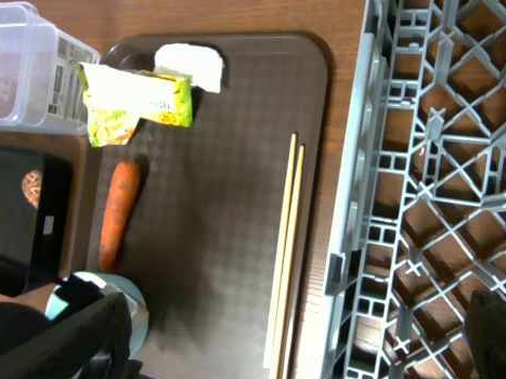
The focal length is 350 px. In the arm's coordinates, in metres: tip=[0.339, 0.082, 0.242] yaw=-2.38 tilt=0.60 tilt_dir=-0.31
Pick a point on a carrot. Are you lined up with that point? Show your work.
Carrot: at (126, 179)
Going straight down, the gripper lands at: (384, 253)
Offset right in the picture: about -0.285 m
Offset up in the picture: about 0.076 m
Picture right, in the arm's axes = (cos(yaw), sin(yaw)) = (cos(-2.38), sin(-2.38)) = (-0.724, -0.690)
Picture up, in the arm's axes = (-sin(yaw), cos(yaw)) = (0.690, -0.724)
Move = offset right * picture right + offset up * picture up = -0.285 * (-0.724, -0.690) + 0.076 * (0.690, -0.724) = (0.259, 0.142) m
Target = tip + move = (0.339, 0.082) + (0.259, 0.142) = (0.598, 0.224) m
Distance to move = sqrt(0.259^2 + 0.142^2) = 0.295 m
Lined up (within 0.02 m)? 0.295 >= 0.02, so no
